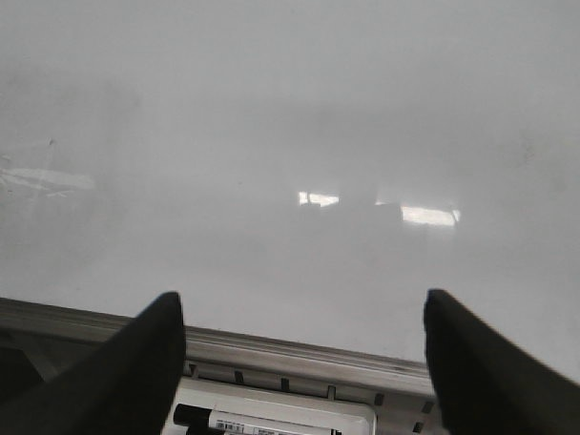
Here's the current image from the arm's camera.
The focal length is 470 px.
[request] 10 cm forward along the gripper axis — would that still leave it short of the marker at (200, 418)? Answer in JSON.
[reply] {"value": true}
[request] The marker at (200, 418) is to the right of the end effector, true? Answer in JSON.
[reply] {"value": false}
